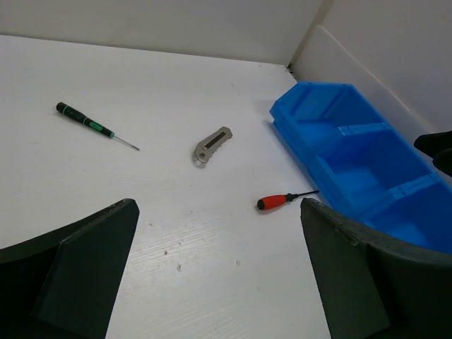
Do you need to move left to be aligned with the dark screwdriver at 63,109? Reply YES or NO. YES
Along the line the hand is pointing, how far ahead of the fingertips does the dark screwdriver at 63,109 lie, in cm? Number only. 27.8
